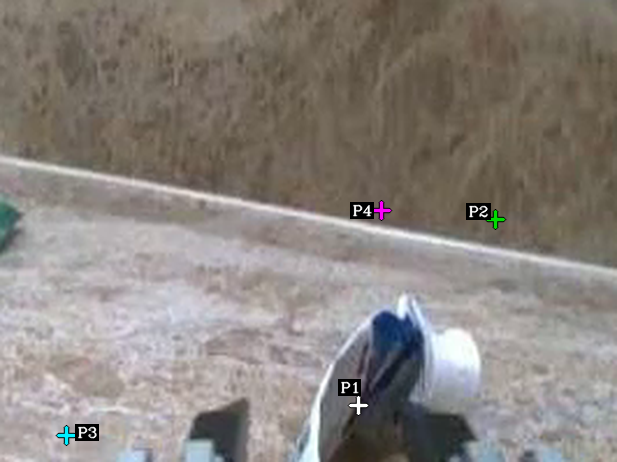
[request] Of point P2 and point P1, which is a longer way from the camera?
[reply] point P2
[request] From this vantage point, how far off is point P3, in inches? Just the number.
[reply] 10.2
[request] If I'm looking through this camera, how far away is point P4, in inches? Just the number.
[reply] 17.7
